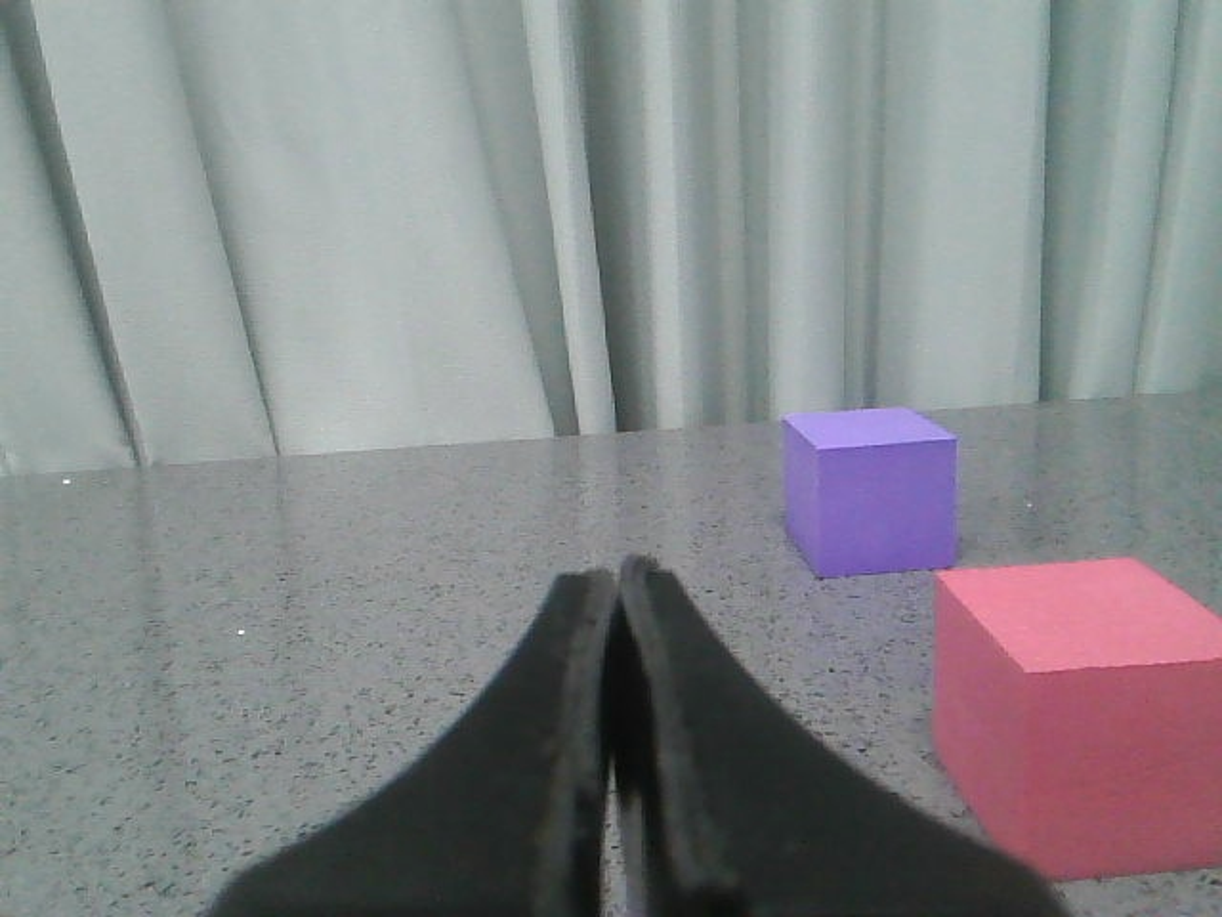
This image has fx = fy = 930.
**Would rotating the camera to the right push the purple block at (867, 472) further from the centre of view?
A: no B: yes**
A

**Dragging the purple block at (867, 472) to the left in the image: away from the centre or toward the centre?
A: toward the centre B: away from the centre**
A

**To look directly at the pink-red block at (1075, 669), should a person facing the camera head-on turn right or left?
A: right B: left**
B

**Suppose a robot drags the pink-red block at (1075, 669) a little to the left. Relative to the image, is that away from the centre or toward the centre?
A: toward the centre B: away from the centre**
A

